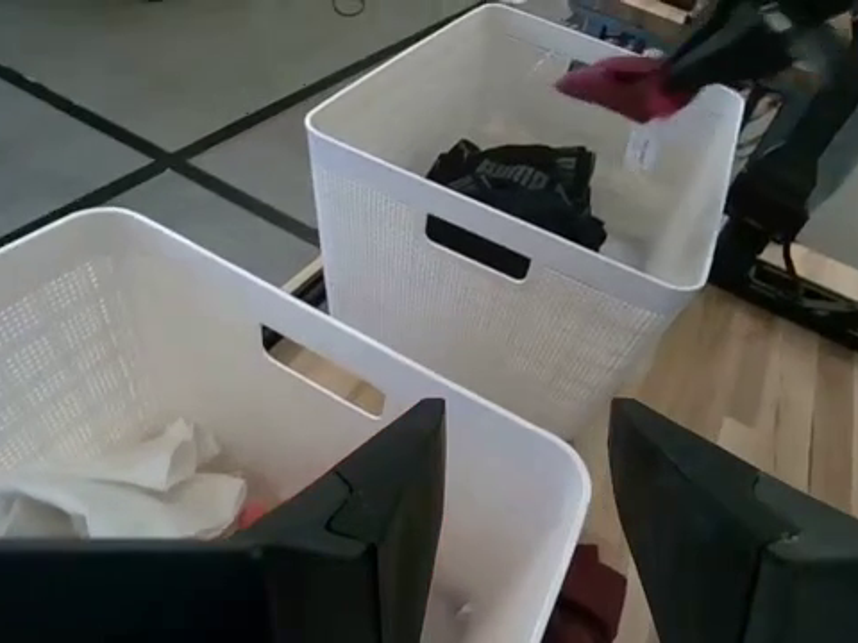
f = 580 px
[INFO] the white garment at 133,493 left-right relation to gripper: left
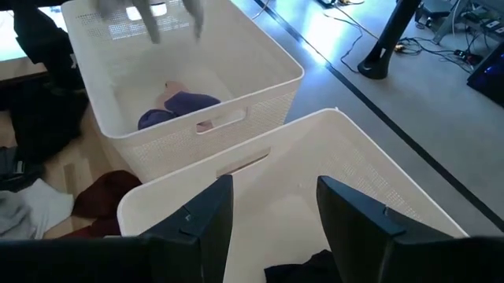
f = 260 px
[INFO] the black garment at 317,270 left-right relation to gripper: right
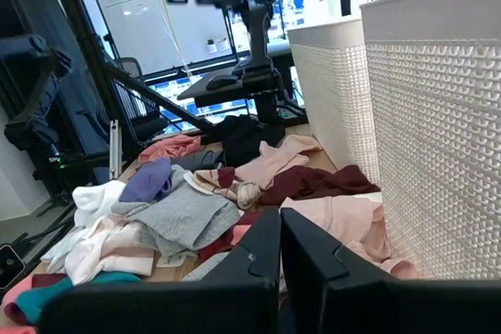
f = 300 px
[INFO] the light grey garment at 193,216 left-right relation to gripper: left
